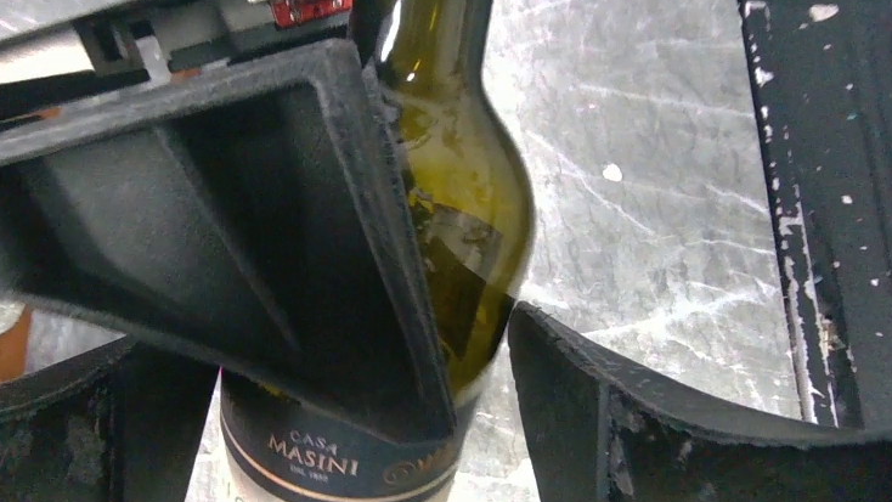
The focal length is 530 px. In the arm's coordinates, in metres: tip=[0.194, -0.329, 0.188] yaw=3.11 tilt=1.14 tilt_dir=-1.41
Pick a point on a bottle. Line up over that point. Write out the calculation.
Bottle: at (319, 479)
Where the gripper would land: (366, 310)
Gap right in the picture ≈ -0.002 m
Gap up in the picture ≈ -0.041 m
Picture right, in the arm's axes = (cos(yaw), sin(yaw)) = (cos(3.11), sin(3.11)) = (-1.000, 0.032)
Picture up, in the arm's axes = (-sin(yaw), cos(yaw)) = (-0.032, -1.000)
Move = gap right · picture right + gap up · picture up = -0.002 · (-1.000, 0.032) + (-0.041) · (-0.032, -1.000) = (0.003, 0.041) m
Goal = tip + move = (0.194, -0.329) + (0.003, 0.041) = (0.197, -0.288) m
Distance to move = √(0.003² + 0.041²) = 0.041 m
Already lined up (within 0.02 m)? 0.041 ≥ 0.02, so no
